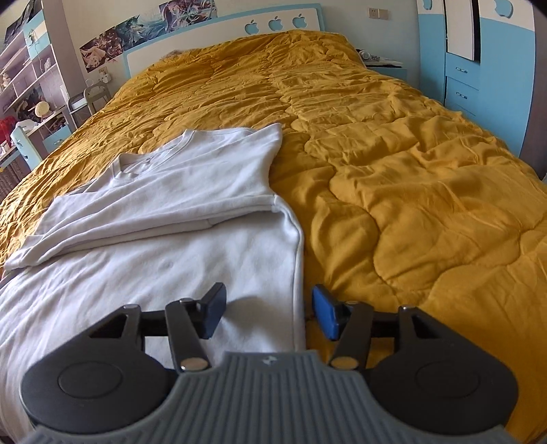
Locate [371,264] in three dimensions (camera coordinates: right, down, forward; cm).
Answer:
(7.0, 2.5, 16.8)

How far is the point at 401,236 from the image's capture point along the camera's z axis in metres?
0.177

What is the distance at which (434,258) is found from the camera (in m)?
0.152

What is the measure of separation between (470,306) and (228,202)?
0.690ft

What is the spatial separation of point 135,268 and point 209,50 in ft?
5.261

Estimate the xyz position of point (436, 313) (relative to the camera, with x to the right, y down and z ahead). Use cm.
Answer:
(9.2, 4.7, 11.5)

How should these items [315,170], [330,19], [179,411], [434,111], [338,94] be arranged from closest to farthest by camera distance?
1. [179,411]
2. [315,170]
3. [434,111]
4. [338,94]
5. [330,19]

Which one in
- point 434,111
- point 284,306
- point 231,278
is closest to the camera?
point 284,306

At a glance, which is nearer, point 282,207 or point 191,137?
point 282,207

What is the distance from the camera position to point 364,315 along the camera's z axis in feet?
0.275

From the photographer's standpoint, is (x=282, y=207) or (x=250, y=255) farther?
(x=282, y=207)

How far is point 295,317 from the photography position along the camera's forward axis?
0.137 m

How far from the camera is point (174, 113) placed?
697 mm

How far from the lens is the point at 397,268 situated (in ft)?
0.513

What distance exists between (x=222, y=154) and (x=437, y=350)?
35.8cm

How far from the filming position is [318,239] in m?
0.191

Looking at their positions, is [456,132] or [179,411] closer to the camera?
[179,411]

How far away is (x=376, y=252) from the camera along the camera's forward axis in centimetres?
17.6

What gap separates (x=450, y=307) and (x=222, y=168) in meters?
0.271

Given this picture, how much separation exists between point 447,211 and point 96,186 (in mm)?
548

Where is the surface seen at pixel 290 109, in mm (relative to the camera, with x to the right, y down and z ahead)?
(43, -261, 515)

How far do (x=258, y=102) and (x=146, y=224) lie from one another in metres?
0.480

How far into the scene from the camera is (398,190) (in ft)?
0.697
